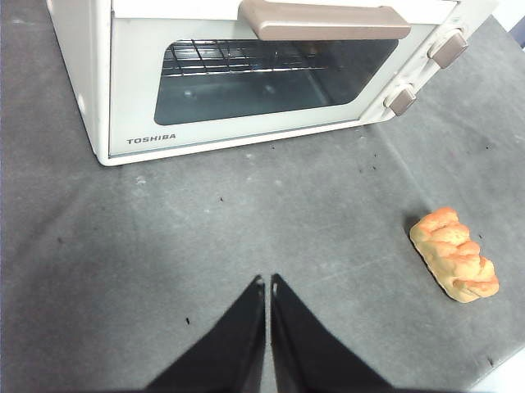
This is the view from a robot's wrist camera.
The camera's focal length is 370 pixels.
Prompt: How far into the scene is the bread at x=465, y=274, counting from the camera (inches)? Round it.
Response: 15 in

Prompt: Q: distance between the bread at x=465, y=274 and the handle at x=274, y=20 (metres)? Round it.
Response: 0.32 m

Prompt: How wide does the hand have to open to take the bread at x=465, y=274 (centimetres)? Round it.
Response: 6 cm

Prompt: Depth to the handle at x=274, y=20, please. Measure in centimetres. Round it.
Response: 22 cm

